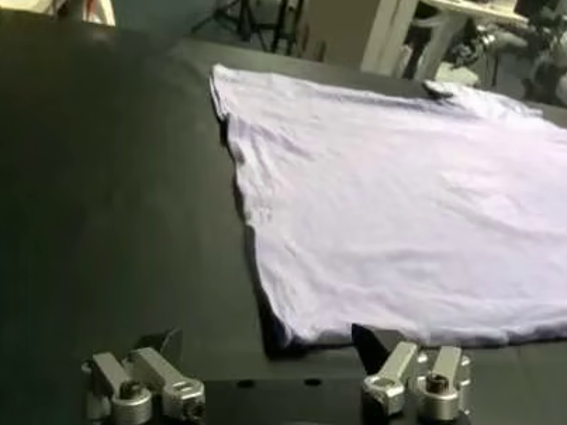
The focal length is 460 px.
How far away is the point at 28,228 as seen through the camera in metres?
0.289

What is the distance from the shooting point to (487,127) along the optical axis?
630 millimetres

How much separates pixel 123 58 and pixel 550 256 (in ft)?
1.610

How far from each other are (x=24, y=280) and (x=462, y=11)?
1.655 metres

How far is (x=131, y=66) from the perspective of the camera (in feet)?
1.727

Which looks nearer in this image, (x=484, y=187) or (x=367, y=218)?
(x=367, y=218)

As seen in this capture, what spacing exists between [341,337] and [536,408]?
120 millimetres

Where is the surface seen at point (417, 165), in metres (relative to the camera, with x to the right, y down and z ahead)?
(0.137, -0.048, 0.490)

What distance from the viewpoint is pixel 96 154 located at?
1.227ft

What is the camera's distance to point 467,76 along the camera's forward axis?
3.075 meters

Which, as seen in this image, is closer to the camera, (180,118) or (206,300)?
(206,300)

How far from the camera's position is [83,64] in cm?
50.4

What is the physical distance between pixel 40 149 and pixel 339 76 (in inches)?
17.10

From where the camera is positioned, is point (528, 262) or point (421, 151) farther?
point (421, 151)

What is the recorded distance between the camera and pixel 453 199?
0.449m

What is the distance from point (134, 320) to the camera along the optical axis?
0.254 meters

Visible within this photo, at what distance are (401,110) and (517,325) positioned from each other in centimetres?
35.1

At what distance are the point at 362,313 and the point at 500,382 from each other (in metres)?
0.090

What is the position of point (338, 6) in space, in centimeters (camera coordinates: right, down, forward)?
(18.7, -71.2, 163.3)

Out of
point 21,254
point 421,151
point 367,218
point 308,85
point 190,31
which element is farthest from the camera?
point 190,31

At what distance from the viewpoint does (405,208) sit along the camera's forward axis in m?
0.415

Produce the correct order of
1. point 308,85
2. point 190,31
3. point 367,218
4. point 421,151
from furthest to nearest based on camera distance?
1. point 190,31
2. point 308,85
3. point 421,151
4. point 367,218

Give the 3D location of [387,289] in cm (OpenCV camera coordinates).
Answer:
(7.1, 5.3, 32.2)
